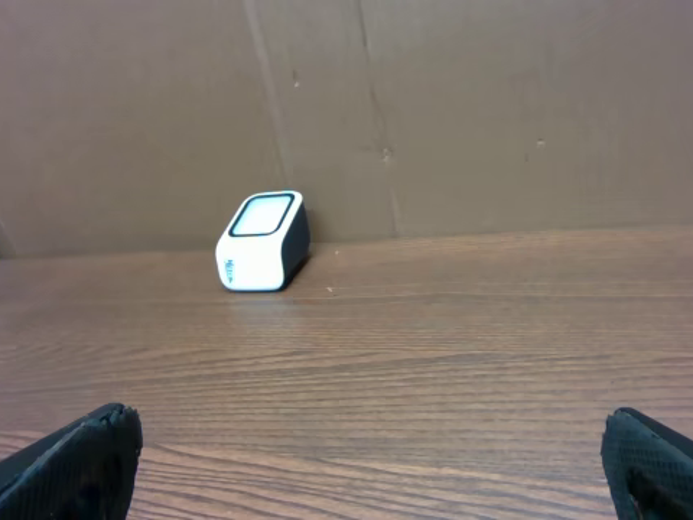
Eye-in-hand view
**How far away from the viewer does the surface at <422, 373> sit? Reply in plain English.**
The distance between the lens and the surface at <422, 373> is 0.389 m.

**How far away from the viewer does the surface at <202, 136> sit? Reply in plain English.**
The distance between the lens and the surface at <202, 136> is 0.690 m.

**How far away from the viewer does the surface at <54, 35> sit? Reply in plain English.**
The distance between the lens and the surface at <54, 35> is 0.695 m.

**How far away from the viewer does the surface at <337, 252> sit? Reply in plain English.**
The distance between the lens and the surface at <337, 252> is 0.651 m.

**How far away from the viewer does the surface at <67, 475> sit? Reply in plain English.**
The distance between the lens and the surface at <67, 475> is 0.078 m.

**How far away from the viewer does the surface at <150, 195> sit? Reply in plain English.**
The distance between the lens and the surface at <150, 195> is 0.773 m.

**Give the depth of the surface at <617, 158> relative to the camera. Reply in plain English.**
Looking through the camera, the surface at <617, 158> is about 0.522 m away.

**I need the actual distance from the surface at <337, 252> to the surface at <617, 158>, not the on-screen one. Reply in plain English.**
The estimated distance from the surface at <617, 158> to the surface at <337, 252> is 0.369 m.

